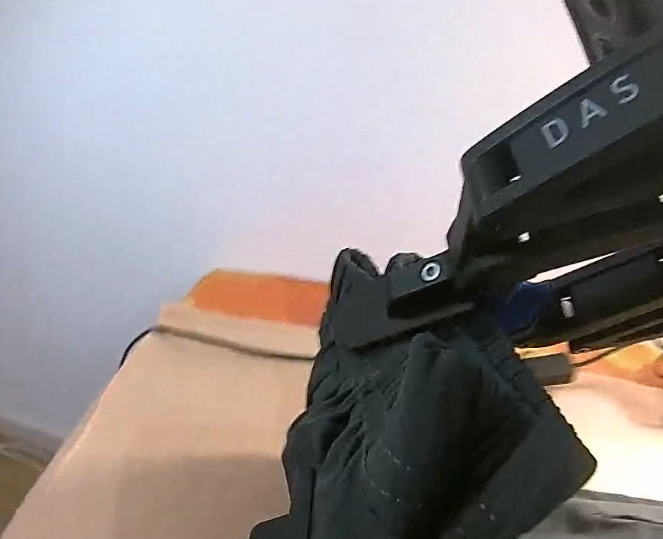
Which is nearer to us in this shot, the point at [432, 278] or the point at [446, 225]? point at [432, 278]
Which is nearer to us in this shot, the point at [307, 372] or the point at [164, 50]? point at [307, 372]
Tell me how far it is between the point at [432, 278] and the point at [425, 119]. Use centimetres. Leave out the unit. 28.9
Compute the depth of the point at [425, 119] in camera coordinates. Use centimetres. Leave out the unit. 38.1
